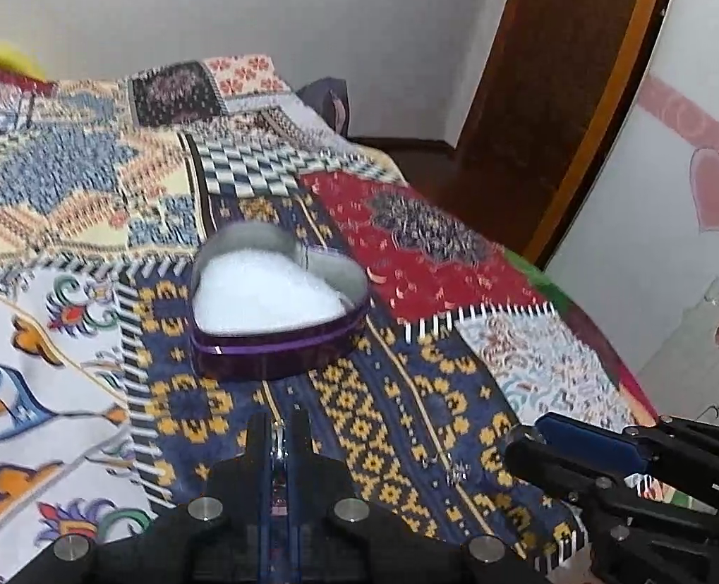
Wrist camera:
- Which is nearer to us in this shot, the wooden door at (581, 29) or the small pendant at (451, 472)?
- It's the small pendant.
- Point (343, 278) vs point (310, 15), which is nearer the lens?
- I'd say point (343, 278).
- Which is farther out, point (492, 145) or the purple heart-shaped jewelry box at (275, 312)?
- It would be point (492, 145).
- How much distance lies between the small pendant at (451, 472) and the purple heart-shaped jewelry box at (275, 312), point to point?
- Best guess: 12.0 cm.
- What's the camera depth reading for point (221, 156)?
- Estimated at 35.2 cm.
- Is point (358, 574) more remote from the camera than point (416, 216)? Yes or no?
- no
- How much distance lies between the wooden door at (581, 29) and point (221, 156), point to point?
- Roughly 182.5 cm.
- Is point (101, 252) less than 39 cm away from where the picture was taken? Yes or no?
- yes
